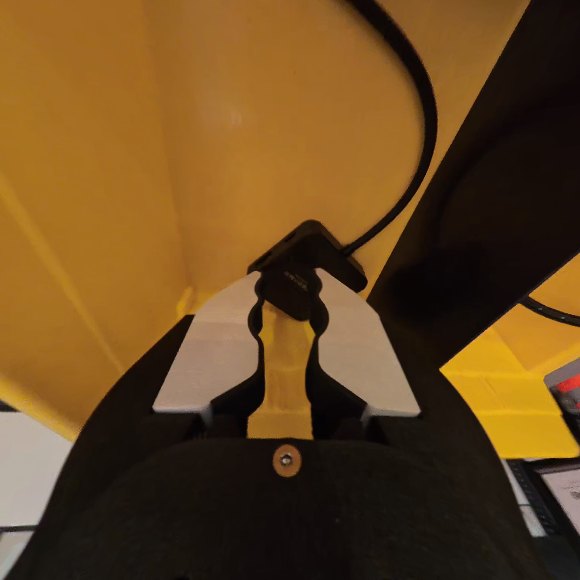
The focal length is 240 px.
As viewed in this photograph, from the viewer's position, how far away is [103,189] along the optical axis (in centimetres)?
7.8

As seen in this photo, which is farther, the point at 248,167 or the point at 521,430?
the point at 521,430

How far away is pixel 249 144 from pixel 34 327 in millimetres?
102

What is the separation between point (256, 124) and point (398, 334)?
105mm

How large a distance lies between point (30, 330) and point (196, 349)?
40mm

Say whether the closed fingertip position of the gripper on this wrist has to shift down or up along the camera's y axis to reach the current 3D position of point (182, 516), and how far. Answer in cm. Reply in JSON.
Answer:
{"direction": "down", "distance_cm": 4.8}

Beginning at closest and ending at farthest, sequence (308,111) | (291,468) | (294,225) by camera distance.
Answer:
(291,468)
(308,111)
(294,225)

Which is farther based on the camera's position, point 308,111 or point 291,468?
point 308,111

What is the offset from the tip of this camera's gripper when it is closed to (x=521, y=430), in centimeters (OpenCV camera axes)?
(15.8, 10.4, 2.1)

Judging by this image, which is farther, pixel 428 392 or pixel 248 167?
pixel 248 167

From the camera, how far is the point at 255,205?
132 mm

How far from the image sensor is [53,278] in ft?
0.214

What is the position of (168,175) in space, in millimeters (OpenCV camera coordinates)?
(-60, -56, 119)

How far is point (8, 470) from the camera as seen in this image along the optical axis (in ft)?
5.769

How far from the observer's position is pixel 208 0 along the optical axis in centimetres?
8.1

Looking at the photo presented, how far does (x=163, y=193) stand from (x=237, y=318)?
7.5cm

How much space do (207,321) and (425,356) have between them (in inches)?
4.16

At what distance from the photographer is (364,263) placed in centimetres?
16.4

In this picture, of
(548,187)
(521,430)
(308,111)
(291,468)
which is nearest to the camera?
(291,468)

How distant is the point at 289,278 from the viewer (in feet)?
0.491

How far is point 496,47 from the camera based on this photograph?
0.092 meters

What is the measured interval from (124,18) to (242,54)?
0.121ft

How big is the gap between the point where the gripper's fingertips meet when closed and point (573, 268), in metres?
0.199

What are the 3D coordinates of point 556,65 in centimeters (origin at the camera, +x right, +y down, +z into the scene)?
(8.2, -6.9, 7.5)

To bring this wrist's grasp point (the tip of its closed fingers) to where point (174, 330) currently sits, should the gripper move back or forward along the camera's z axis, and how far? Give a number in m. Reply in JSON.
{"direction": "back", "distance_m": 0.057}

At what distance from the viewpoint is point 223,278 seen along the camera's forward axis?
16.9 centimetres

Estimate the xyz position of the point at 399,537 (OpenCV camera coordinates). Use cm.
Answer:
(1.8, 4.1, 4.0)
